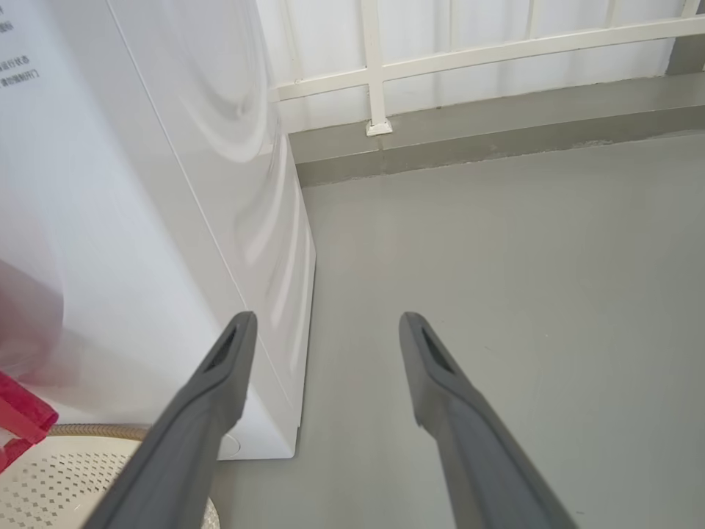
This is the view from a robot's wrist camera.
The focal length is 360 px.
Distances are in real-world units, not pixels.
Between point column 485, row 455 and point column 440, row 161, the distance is ninety-six centimetres.
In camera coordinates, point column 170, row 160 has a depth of twenty-two centimetres.
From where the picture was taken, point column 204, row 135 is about twenty-seven centimetres away.
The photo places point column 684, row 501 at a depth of thirty-seven centimetres.
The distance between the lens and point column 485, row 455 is six centimetres.
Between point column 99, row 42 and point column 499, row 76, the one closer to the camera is point column 99, row 42.
